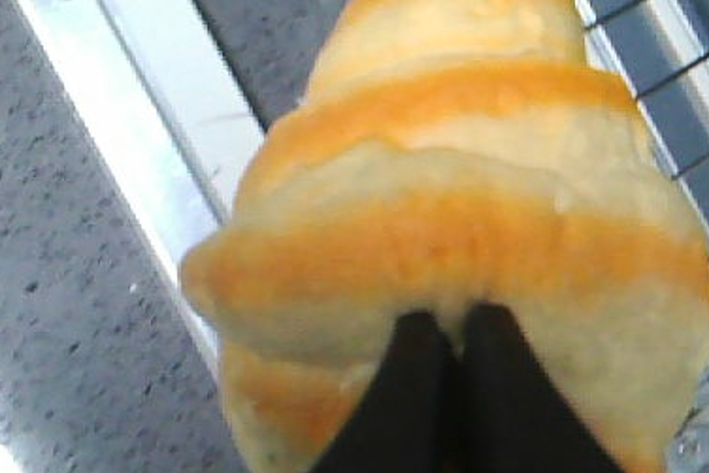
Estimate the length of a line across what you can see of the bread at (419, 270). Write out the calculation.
Real span ≈ 6.8 cm
Edge pixels: (221, 377), (653, 145)
Apparent span = √((653 - 221)² + (377 - 145)²) = 490 px
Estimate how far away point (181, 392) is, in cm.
26.7
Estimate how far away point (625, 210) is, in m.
0.121
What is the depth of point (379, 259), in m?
0.109
